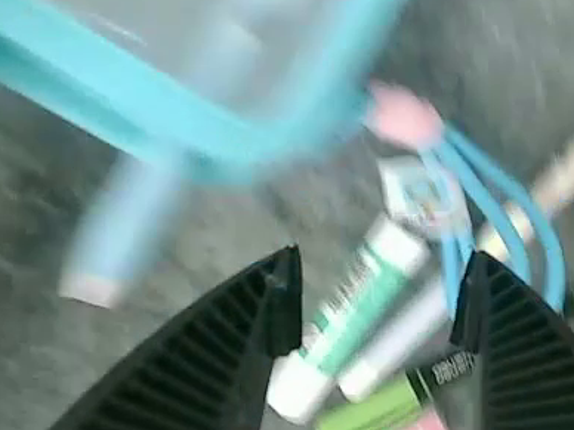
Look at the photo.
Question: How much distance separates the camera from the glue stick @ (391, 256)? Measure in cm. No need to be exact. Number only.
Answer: 24

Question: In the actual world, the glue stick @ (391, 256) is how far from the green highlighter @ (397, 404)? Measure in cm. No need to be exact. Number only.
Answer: 7

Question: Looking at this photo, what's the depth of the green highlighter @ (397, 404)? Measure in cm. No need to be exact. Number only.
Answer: 26

